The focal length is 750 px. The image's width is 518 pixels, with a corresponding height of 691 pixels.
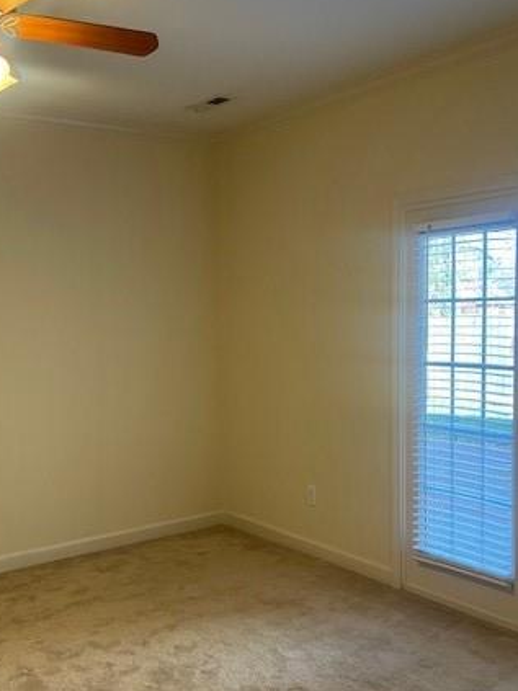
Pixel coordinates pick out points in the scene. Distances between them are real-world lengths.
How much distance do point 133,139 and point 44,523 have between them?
2478 millimetres

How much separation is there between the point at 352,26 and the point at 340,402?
6.58 feet

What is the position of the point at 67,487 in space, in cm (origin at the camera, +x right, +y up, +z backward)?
(-119, -88, -461)

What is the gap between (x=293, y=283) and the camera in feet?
15.2

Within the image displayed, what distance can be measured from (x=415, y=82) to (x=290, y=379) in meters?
1.86

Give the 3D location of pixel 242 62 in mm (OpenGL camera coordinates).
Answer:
(-80, 1355, -3645)

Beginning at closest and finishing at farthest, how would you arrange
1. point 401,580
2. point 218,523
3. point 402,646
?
point 402,646
point 401,580
point 218,523

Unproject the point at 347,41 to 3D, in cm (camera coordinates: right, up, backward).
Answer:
(39, 136, -341)

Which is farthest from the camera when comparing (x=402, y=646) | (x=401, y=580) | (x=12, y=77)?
(x=401, y=580)

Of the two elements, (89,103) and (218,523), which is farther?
(218,523)

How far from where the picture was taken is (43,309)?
4487 millimetres

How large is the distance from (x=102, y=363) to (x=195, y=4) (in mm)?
2423

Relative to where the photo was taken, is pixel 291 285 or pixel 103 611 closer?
pixel 103 611

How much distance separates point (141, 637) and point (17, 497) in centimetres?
141

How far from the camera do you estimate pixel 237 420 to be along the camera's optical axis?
516 centimetres

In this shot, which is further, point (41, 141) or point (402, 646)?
point (41, 141)

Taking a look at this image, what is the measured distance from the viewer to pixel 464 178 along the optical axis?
3572mm

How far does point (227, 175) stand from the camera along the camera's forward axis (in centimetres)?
514

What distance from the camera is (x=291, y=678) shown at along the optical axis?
9.92ft

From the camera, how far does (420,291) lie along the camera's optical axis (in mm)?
3793

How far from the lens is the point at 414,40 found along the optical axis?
135 inches

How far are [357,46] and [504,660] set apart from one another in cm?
277

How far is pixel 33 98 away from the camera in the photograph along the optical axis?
4089mm
